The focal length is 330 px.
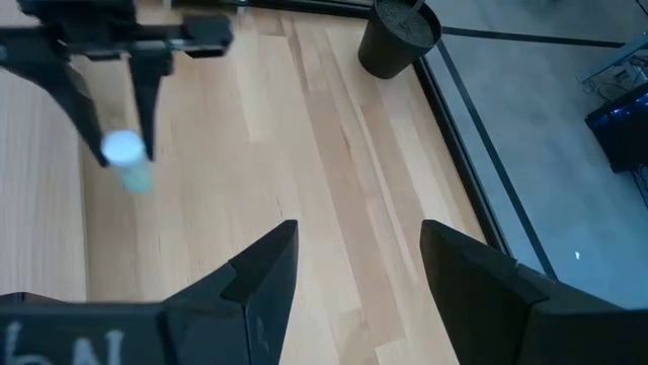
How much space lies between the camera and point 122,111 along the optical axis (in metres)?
0.39

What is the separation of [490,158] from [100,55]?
2.08m

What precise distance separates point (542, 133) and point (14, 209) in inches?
106.01

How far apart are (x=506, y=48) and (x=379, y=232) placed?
273.1cm

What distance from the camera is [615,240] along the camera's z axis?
2.08 m

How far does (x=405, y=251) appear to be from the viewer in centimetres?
46.1

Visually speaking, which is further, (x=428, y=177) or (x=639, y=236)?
(x=639, y=236)

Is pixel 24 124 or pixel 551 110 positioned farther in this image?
pixel 551 110

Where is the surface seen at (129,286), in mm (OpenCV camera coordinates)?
(-197, 106, 324)

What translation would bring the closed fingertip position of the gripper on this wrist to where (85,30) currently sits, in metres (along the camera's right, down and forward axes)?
(-0.168, -0.117, 0.103)

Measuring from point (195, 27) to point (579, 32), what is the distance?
4061mm

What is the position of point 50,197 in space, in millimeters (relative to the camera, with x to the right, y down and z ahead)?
(-248, 15, 290)

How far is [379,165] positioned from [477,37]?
2.46m

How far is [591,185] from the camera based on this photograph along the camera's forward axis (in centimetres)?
223.5

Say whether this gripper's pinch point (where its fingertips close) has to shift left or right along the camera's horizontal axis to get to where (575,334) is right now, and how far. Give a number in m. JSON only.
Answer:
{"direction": "right", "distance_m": 0.026}

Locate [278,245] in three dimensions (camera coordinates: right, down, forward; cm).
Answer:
(-1.2, 1.7, 8.6)

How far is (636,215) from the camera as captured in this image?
2.28 m

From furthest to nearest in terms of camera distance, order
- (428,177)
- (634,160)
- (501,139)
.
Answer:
(634,160)
(501,139)
(428,177)

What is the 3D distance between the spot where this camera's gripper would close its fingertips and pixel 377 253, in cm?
35.0

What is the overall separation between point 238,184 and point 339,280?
0.575 ft

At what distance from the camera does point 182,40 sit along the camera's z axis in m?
0.24

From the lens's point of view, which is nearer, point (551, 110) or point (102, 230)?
point (102, 230)

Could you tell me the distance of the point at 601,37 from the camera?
3251mm

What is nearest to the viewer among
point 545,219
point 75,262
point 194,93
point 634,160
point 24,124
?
point 75,262

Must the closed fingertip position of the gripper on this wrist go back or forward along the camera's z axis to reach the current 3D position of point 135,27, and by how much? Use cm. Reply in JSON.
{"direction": "forward", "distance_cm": 11.8}

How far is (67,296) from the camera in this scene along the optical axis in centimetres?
26.7

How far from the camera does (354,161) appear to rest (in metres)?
0.49
